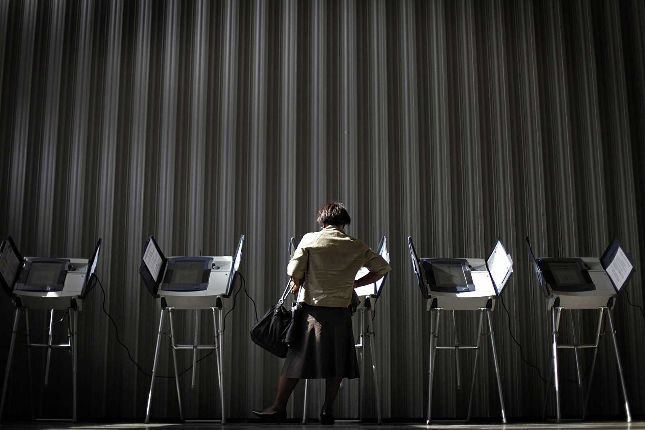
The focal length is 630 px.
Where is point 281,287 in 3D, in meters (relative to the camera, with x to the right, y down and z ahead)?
(-0.35, 0.61, 5.34)

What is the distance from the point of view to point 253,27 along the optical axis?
229 inches

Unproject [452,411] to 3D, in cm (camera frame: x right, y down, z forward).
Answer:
(107, 161, 518)

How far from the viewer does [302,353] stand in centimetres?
364

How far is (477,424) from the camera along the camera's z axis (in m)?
4.54

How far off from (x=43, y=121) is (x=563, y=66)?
4770mm

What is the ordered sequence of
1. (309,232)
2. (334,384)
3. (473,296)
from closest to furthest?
(334,384)
(473,296)
(309,232)

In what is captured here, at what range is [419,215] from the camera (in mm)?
5500

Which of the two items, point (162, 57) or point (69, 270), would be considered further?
point (162, 57)

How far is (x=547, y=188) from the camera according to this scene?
5637mm

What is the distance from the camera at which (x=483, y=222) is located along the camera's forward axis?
552cm

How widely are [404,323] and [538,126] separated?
2.19 metres

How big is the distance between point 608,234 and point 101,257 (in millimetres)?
4416

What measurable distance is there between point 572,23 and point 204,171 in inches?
145

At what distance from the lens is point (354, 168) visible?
18.2ft

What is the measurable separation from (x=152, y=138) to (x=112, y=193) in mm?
597

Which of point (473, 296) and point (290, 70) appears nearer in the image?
point (473, 296)

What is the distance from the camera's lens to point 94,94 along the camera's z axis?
570 cm

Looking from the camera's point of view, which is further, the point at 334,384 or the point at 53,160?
the point at 53,160

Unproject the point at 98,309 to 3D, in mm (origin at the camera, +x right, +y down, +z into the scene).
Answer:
(-1882, 791, 5332)

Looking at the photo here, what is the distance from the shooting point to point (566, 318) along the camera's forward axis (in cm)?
543

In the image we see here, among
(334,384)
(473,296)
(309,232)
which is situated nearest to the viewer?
(334,384)

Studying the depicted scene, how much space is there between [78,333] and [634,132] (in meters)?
5.22
